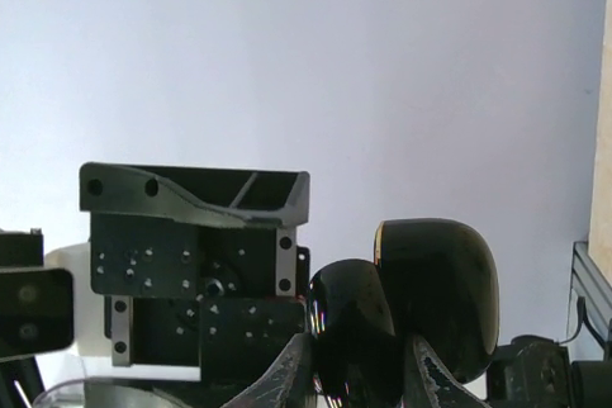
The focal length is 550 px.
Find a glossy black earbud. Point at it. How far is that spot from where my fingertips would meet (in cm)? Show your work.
Where the fingertips would meet: at (364, 343), depth ~ 14.9 cm
Glossy black earbud: at (354, 346), depth ~ 12.5 cm
Forward = object depth - fingertip depth = 12.5 - 14.9 = -2.4 cm
Right of the fingertips ~ -0.2 cm
Down from the fingertips ~ -0.2 cm
Straight-line distance = sqrt(forward**2 + right**2 + down**2) = sqrt((-2.4)**2 + (-0.2)**2 + (-0.2)**2) = 2.4 cm
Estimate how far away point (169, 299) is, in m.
0.258
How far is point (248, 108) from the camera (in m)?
0.769
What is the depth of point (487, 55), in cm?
71.3
